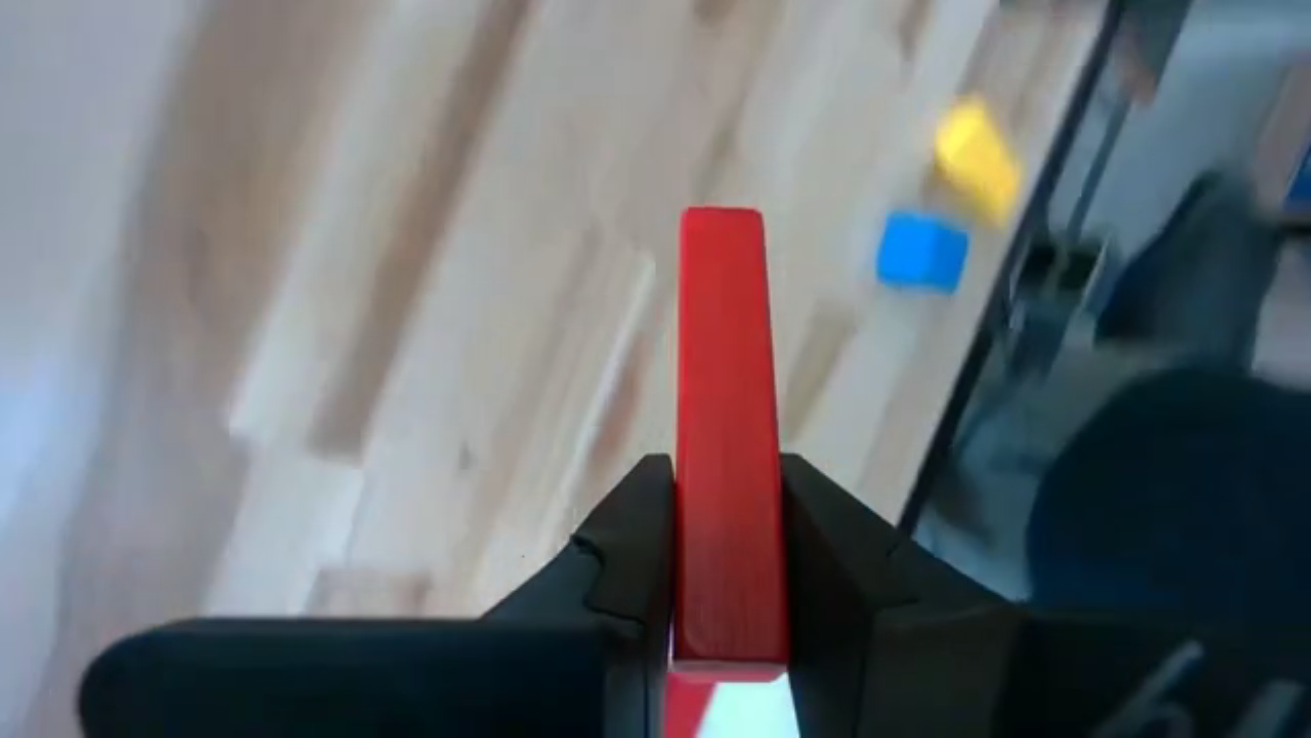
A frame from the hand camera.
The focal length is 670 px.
Prompt: Is the red bar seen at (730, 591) to the left or right of the small yellow block seen at (976, 160) in the image?
Response: Left

Prompt: Looking at this image, is the small blue cube seen at (926, 244) narrow enough for a gripper whose fingers open to 8 centimeters? Reply YES or NO.
Response: YES

Prompt: Is the red bar positioned nearer to the camera than the small yellow block seen at (976, 160), or farther away from it? Answer with closer or farther.
Response: Closer

